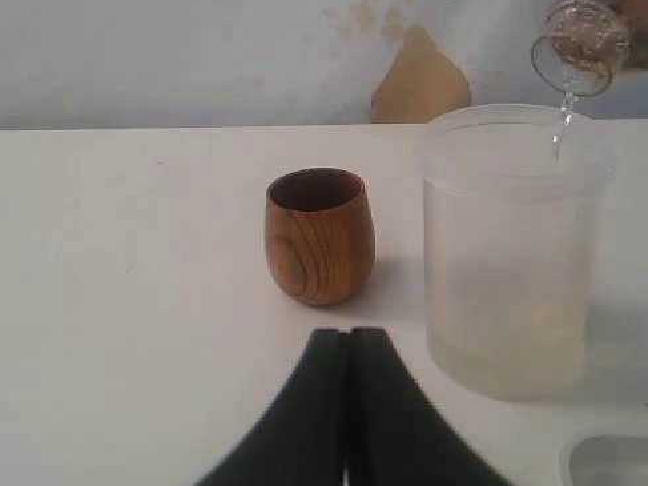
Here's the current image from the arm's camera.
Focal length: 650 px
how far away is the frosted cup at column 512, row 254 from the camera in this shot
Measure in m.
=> 0.318
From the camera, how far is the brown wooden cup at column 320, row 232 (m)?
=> 0.403
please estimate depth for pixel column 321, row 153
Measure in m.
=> 0.654
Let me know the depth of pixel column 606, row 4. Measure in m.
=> 0.228
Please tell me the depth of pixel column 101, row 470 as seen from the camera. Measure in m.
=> 0.361
